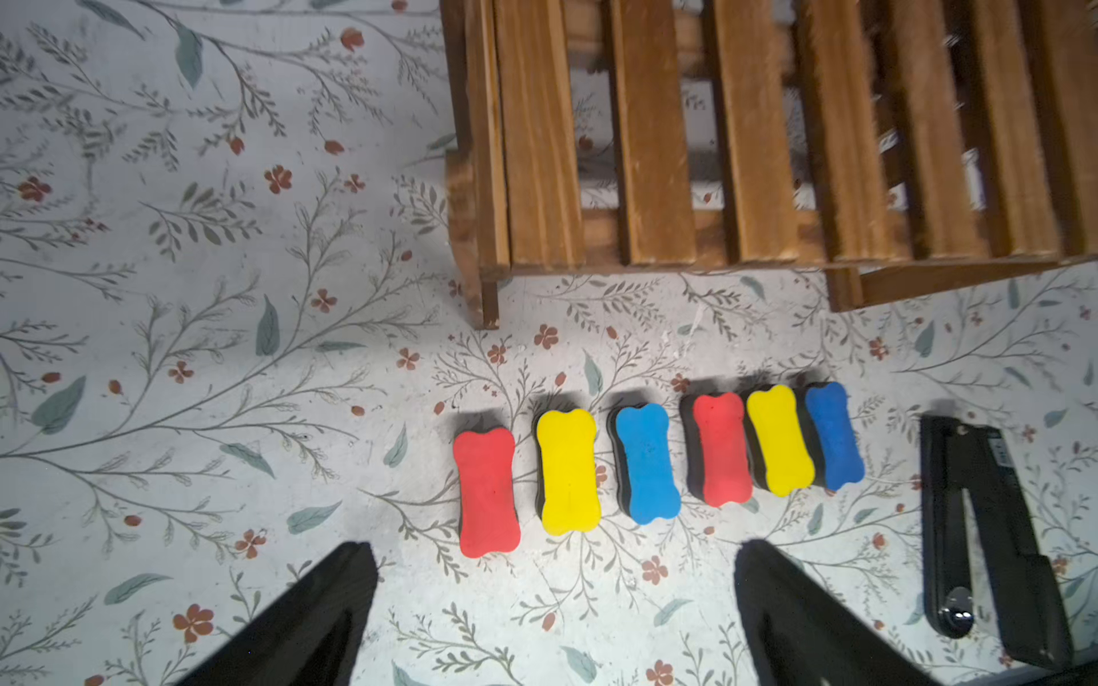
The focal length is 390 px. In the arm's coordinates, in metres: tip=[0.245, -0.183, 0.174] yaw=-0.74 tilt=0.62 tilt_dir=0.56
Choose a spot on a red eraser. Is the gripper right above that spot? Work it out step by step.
Red eraser: at (482, 451)
Where the gripper would land: (504, 463)
Offset right in the picture: about -0.014 m
Offset up in the picture: about 0.006 m
Picture right, in the arm's axes = (cos(yaw), sin(yaw)) = (cos(-0.74), sin(-0.74)) = (0.738, -0.674)
Picture up, in the arm's axes = (-sin(yaw), cos(yaw)) = (0.674, 0.738)
Move = offset right * picture right + offset up * picture up = -0.014 * (0.738, -0.674) + 0.006 * (0.674, 0.738) = (-0.006, 0.014) m
Target = tip + move = (0.245, -0.183) + (-0.006, 0.014) = (0.239, -0.169) m
Distance to move = sqrt((-0.006)^2 + 0.014^2) = 0.015 m
Lined up (within 0.02 m)? 0.015 < 0.02, so yes
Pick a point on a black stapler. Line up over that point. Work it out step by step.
Black stapler: at (966, 458)
Where the gripper would land: (504, 463)
Offset right in the picture: about 0.342 m
Offset up in the picture: about -0.007 m
Picture right, in the arm's axes = (cos(yaw), sin(yaw)) = (cos(-0.74), sin(-0.74)) = (0.738, -0.674)
Picture up, in the arm's axes = (-sin(yaw), cos(yaw)) = (0.674, 0.738)
Move = offset right * picture right + offset up * picture up = 0.342 * (0.738, -0.674) + (-0.007) * (0.674, 0.738) = (0.248, -0.236) m
Target = tip + move = (0.245, -0.183) + (0.248, -0.236) = (0.493, -0.419) m
Distance to move = sqrt(0.248^2 + (-0.236)^2) = 0.342 m
Already lined up (within 0.02 m)? 0.342 >= 0.02, so no
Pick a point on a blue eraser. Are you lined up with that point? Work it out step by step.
Blue eraser: at (649, 494)
Where the gripper would land: (504, 463)
Offset right in the picture: about 0.094 m
Offset up in the picture: about -0.021 m
Picture right, in the arm's axes = (cos(yaw), sin(yaw)) = (cos(-0.74), sin(-0.74)) = (0.738, -0.674)
Picture up, in the arm's axes = (-sin(yaw), cos(yaw)) = (0.674, 0.738)
Move = offset right * picture right + offset up * picture up = 0.094 * (0.738, -0.674) + (-0.021) * (0.674, 0.738) = (0.055, -0.079) m
Target = tip + move = (0.245, -0.183) + (0.055, -0.079) = (0.300, -0.262) m
Distance to move = sqrt(0.055^2 + (-0.079)^2) = 0.096 m
Lined up (within 0.02 m)? 0.096 >= 0.02, so no
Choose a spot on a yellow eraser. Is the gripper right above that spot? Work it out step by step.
Yellow eraser: at (569, 508)
Where the gripper would land: (504, 463)
Offset right in the picture: about 0.041 m
Offset up in the picture: about -0.027 m
Picture right, in the arm's axes = (cos(yaw), sin(yaw)) = (cos(-0.74), sin(-0.74)) = (0.738, -0.674)
Picture up, in the arm's axes = (-sin(yaw), cos(yaw)) = (0.674, 0.738)
Move = offset right * picture right + offset up * picture up = 0.041 * (0.738, -0.674) + (-0.027) * (0.674, 0.738) = (0.012, -0.048) m
Target = tip + move = (0.245, -0.183) + (0.012, -0.048) = (0.257, -0.231) m
Distance to move = sqrt(0.012^2 + (-0.048)^2) = 0.049 m
Lined up (within 0.02 m)? 0.049 >= 0.02, so no
